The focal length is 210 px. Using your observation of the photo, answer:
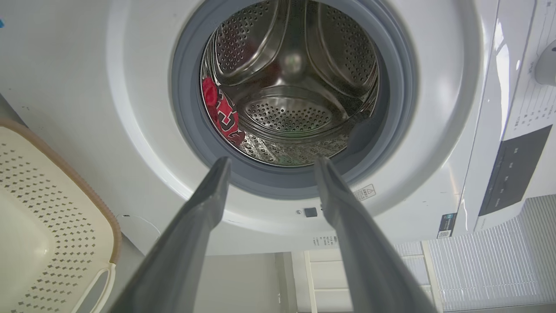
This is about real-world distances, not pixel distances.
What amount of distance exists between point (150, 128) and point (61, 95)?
139 mm

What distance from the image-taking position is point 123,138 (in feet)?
1.151

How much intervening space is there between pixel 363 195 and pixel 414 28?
0.869 ft

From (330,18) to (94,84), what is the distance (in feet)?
1.769

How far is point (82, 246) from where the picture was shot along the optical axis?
0.379 metres

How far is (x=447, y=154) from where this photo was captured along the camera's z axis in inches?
12.05

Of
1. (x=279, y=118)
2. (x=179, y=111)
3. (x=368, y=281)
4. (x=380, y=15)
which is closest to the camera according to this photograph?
(x=368, y=281)

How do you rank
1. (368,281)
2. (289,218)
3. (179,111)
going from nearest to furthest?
(368,281)
(179,111)
(289,218)

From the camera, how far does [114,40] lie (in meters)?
0.277

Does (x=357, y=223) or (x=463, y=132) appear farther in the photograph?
(x=463, y=132)

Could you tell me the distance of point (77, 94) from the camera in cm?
31.7

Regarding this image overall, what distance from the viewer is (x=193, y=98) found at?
1.159 feet

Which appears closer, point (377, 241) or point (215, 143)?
point (377, 241)

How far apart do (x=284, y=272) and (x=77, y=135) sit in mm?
1771

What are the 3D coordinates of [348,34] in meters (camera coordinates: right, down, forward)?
(0.192, -0.311, 0.572)

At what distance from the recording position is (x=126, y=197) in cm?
42.9

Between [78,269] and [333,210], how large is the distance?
500 millimetres

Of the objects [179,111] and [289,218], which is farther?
[289,218]

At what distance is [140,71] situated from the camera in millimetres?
309

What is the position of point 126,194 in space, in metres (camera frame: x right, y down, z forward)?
(-0.299, 0.087, 0.425)

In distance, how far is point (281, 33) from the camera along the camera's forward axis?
59.6cm

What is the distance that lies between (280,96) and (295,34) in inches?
7.33

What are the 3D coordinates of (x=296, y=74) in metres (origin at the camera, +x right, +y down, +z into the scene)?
(0.059, -0.232, 0.655)
